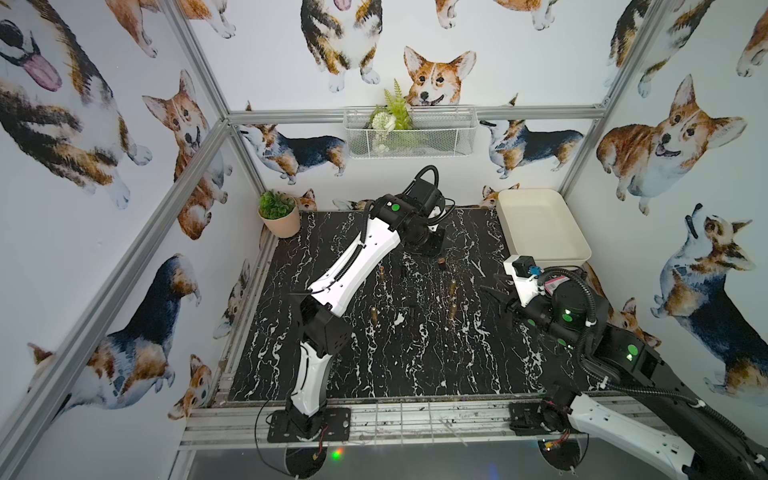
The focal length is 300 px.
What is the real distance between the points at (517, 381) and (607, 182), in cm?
69.1
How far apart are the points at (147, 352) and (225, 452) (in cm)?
32.2
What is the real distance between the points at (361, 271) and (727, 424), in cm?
57.9
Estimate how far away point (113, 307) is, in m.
0.53
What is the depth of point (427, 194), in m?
0.62
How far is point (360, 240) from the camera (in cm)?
52.2
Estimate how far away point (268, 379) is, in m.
0.82
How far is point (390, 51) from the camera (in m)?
0.83
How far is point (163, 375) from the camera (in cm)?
68.3
